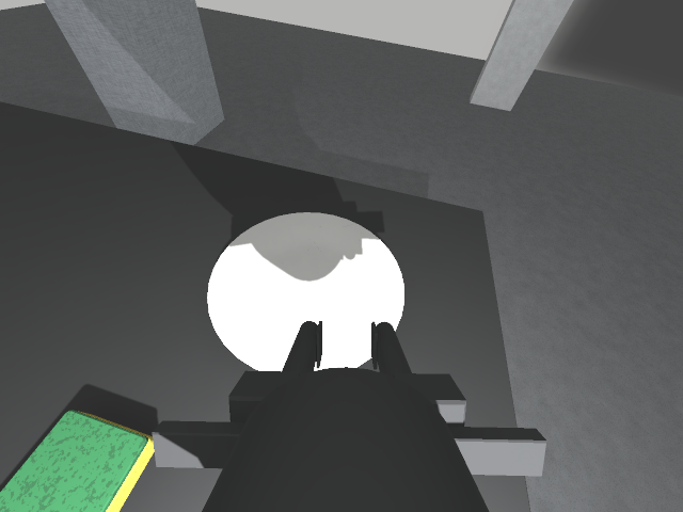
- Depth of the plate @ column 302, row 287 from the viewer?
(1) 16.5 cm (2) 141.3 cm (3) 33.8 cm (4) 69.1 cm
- (3)
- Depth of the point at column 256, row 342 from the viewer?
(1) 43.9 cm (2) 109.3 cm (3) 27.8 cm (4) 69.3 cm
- (3)
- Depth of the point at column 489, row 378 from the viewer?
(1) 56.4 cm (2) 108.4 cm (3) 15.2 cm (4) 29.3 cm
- (4)
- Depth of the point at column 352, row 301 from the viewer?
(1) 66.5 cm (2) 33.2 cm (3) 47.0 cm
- (2)
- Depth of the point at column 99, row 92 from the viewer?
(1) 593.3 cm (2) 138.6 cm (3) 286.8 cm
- (2)
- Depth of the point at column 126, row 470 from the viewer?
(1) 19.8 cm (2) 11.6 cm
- (1)
